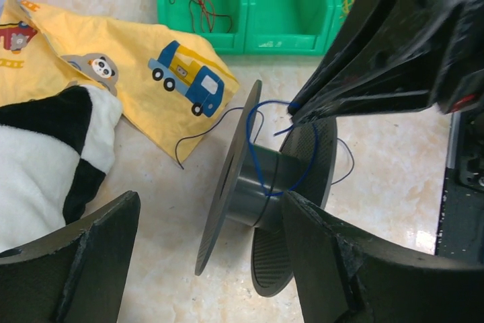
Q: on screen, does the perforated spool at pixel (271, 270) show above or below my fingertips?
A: below
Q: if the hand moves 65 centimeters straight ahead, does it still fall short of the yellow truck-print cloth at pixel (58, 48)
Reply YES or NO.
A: NO
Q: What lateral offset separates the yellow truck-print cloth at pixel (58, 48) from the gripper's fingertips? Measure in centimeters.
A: 21.0 centimeters to the left
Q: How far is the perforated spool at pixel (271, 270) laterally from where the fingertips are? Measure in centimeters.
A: 5.5 centimeters to the right
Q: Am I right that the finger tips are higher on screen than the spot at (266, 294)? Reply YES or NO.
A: YES
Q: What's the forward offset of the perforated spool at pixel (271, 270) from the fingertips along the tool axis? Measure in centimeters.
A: 1.0 centimeters
